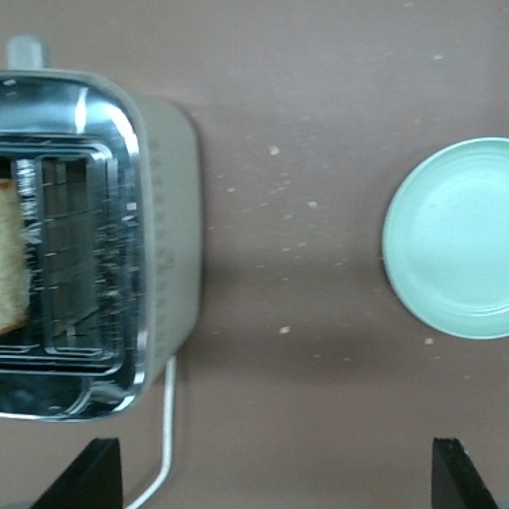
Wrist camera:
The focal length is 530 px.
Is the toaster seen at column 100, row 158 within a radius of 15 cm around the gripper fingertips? No
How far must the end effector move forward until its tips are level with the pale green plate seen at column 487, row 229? 37.1 cm
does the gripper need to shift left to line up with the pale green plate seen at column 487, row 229 No
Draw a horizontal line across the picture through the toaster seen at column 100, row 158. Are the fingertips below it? Yes
